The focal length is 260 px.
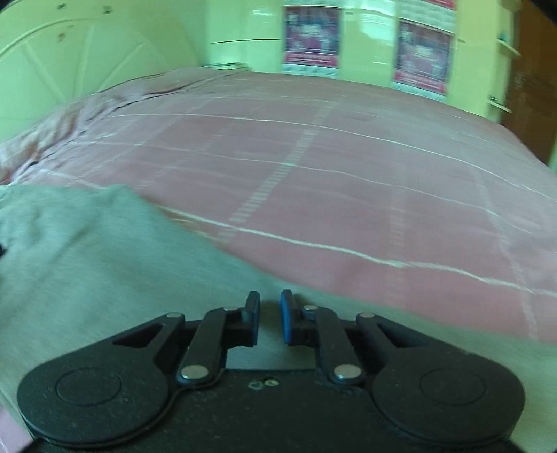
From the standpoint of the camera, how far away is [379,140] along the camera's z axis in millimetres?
400

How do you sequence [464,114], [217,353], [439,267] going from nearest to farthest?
[217,353]
[439,267]
[464,114]

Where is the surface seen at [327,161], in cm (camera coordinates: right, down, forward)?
(7.2, -10.4, 33.5)

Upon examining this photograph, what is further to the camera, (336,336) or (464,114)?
(464,114)

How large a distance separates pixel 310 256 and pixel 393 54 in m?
1.733

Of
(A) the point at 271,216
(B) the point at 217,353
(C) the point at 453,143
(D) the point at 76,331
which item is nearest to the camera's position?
(B) the point at 217,353

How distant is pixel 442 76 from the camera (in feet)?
3.886

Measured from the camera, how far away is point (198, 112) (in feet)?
1.683

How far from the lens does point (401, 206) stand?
262 millimetres

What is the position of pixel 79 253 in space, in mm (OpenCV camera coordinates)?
(-180, 14, 192)

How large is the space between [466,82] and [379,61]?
2.047 feet

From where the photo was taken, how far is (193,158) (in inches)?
13.62

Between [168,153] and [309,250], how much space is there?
0.928 feet

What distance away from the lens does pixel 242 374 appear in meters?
0.057

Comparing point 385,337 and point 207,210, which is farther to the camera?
point 207,210

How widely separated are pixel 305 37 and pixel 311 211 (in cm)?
169.6

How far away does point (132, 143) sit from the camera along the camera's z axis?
1.359 feet

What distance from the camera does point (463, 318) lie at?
0.148 meters

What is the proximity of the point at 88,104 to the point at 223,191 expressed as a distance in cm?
73.7

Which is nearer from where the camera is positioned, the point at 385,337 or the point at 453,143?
the point at 385,337

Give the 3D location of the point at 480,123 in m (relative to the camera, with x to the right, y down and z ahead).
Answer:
(0.797, -0.442, 0.689)

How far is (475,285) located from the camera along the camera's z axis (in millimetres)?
170

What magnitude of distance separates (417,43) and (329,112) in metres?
1.375
